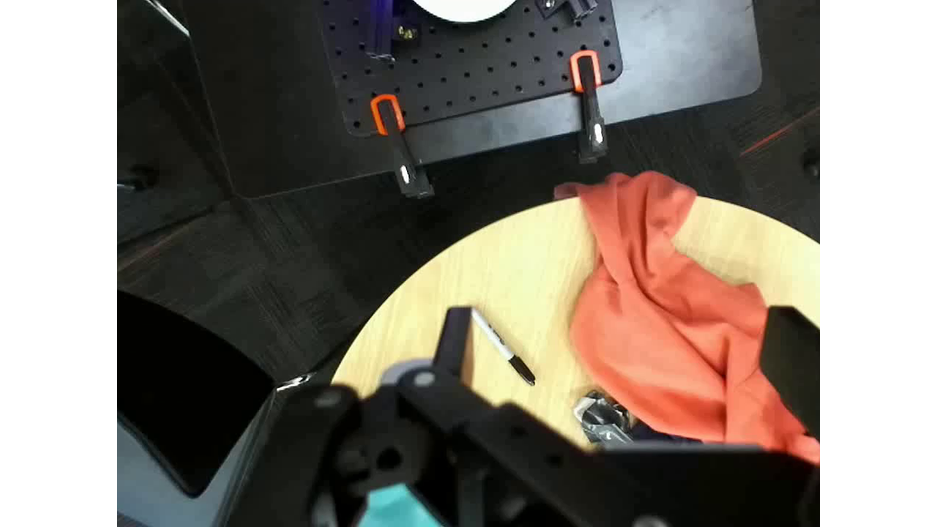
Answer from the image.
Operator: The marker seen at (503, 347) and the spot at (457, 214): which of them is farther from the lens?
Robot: spot at (457, 214)
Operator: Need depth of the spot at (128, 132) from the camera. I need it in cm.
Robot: 144.9
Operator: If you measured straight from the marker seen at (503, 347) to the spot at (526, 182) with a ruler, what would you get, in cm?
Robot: 77.5
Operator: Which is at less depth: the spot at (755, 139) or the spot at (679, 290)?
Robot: spot at (679, 290)
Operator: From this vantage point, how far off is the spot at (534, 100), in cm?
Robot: 65.5
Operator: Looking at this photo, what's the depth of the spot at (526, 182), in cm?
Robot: 142.2
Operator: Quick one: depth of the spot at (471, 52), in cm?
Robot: 64.5
